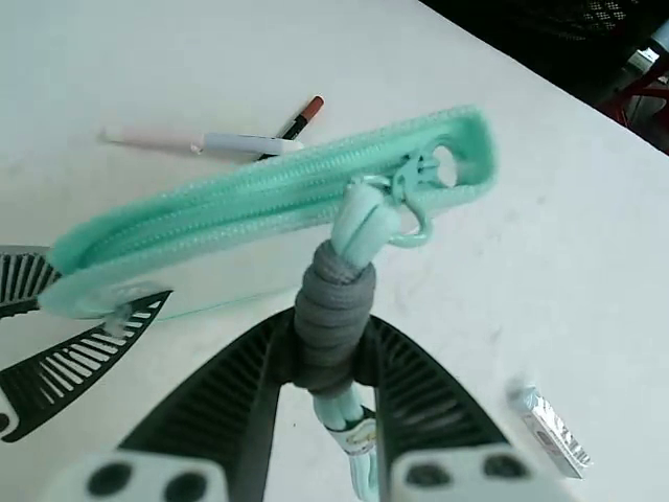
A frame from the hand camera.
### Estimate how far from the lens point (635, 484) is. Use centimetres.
Its depth is about 32.5 centimetres.

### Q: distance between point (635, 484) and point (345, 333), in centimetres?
32.7 centimetres

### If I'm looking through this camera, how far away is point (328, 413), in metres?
It's about 0.140 metres away.

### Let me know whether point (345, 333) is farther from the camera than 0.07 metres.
Yes

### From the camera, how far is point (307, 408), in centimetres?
About 31.6 centimetres from the camera.

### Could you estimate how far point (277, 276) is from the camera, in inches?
It's 13.0 inches away.

